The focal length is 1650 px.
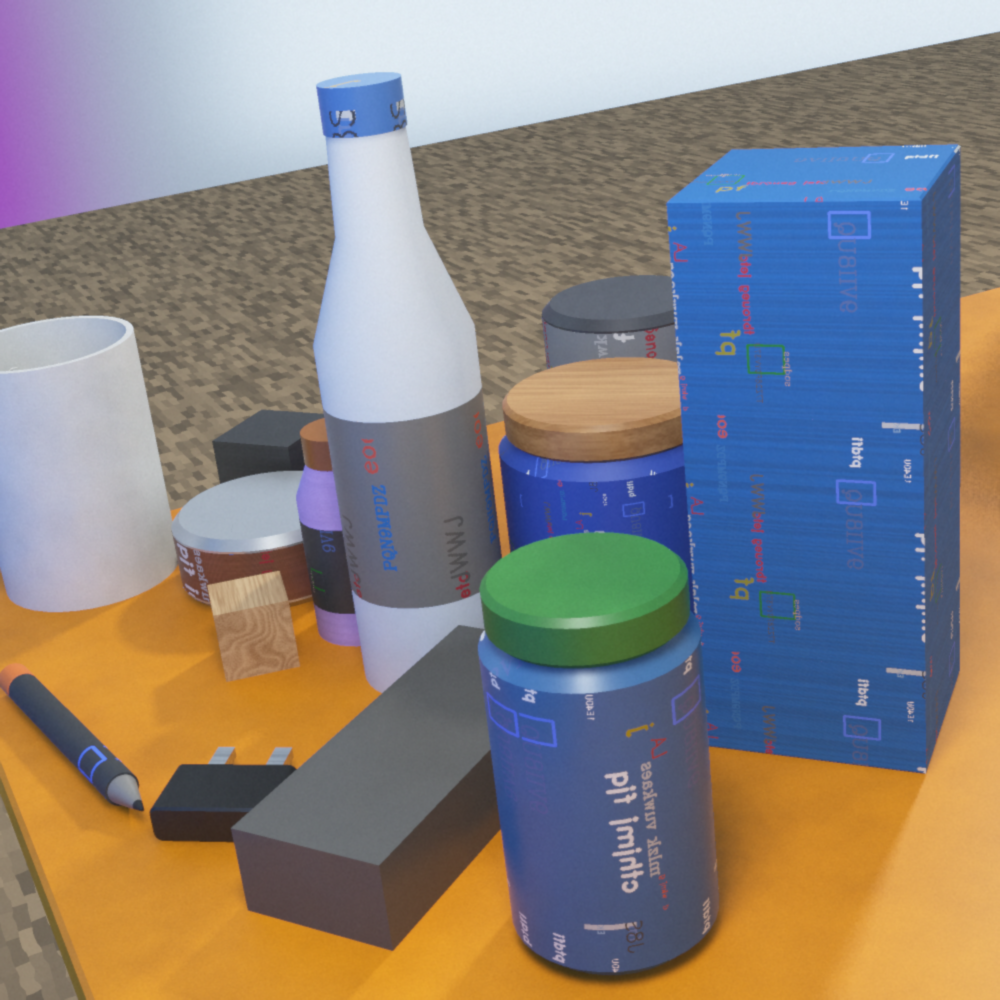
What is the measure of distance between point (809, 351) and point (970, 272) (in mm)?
3131

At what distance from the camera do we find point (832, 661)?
55.0 cm

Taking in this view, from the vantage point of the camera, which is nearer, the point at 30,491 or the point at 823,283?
the point at 823,283

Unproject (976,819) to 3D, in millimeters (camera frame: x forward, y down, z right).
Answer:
(528, 102, 152)

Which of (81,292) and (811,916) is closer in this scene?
(811,916)

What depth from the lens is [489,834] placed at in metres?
0.545

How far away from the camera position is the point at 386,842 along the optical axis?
49.7 centimetres

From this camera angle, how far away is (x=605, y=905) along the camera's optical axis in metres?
0.461

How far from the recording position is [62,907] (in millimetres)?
537

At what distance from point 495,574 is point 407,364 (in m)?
0.145

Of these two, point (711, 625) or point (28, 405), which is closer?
point (711, 625)

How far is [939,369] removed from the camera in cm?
52.6

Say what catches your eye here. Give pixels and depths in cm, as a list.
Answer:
- plug [215, 795]: 56.4 cm
- box [823, 445]: 52.0 cm

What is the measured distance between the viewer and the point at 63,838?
57.5cm

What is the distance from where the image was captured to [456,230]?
4.314 meters

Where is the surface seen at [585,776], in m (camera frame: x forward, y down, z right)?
(0.444, 0.074, 0.023)

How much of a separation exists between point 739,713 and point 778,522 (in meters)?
0.076

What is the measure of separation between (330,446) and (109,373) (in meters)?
0.154
